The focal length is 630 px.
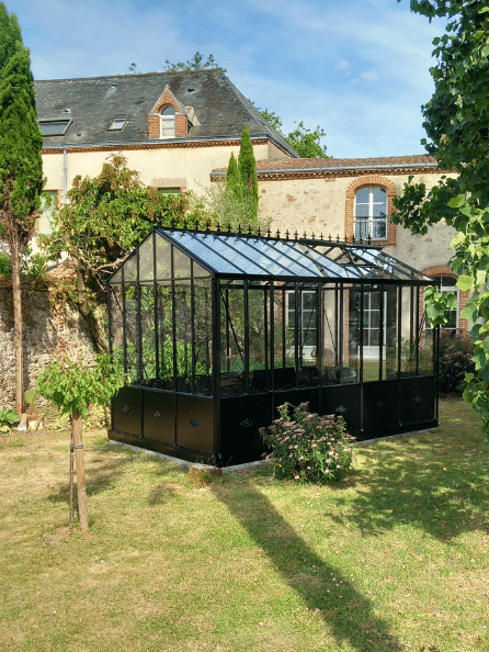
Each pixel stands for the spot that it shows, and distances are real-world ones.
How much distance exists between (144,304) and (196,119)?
16569 millimetres

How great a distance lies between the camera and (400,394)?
39.5 feet

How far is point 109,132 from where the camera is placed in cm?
2616

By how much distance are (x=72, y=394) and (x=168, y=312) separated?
405 cm

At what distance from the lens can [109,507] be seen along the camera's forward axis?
7.79 metres

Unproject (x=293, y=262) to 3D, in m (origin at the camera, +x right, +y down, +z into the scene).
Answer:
(0.85, -1.09, 10.99)

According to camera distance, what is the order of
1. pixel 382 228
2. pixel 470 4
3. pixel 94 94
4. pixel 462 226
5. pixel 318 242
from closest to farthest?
1. pixel 462 226
2. pixel 470 4
3. pixel 318 242
4. pixel 382 228
5. pixel 94 94

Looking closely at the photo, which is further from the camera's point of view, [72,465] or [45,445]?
[45,445]

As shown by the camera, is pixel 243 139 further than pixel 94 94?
No

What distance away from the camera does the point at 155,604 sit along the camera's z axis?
5.28 m

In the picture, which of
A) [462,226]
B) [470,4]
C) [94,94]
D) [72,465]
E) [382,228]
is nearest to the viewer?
[462,226]

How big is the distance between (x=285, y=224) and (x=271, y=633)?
1906 cm

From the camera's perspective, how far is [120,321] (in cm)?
1229

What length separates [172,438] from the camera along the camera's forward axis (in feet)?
33.7

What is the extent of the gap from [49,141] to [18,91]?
14.1 meters

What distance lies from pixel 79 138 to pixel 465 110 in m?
22.9

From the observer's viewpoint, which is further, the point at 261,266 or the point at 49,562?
the point at 261,266

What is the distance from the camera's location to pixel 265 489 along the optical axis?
853 cm

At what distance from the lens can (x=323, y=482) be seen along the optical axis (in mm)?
8740

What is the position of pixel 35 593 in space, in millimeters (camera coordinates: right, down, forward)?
(-1829, 2342, 5538)

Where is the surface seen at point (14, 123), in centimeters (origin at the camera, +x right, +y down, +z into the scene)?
(-449, -395, 1275)

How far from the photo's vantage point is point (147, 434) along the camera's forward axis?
428 inches

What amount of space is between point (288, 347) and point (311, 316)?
74 cm
